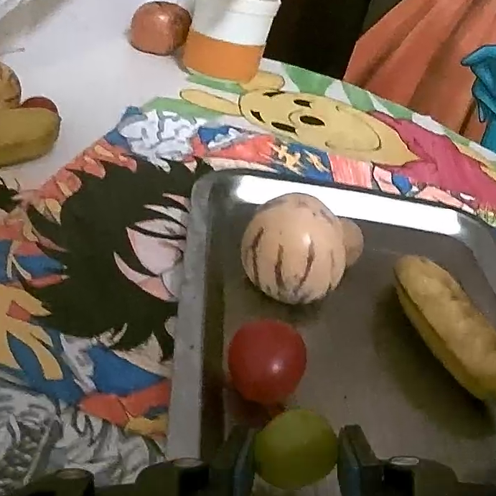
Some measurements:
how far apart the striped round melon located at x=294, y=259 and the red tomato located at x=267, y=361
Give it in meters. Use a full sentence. The direct distance between the striped round melon located at x=294, y=259 and the red tomato located at x=267, y=361 works out to 0.057 m.
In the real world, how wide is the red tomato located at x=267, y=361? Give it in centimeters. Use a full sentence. The red tomato located at x=267, y=361 has a width of 3.0 cm.
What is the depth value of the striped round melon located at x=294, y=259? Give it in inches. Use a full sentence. Measured from the camera, the striped round melon located at x=294, y=259 is 9.1 in away.
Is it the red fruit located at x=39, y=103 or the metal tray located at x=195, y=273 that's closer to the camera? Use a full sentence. Comparing the red fruit located at x=39, y=103 with the metal tray located at x=195, y=273, the nearer to the camera is the metal tray.
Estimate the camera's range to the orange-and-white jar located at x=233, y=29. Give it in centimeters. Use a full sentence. The orange-and-white jar located at x=233, y=29 is at a depth of 44.4 cm.
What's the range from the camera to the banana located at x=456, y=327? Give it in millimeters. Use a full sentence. The banana located at x=456, y=327 appears at a camera distance of 228 mm.
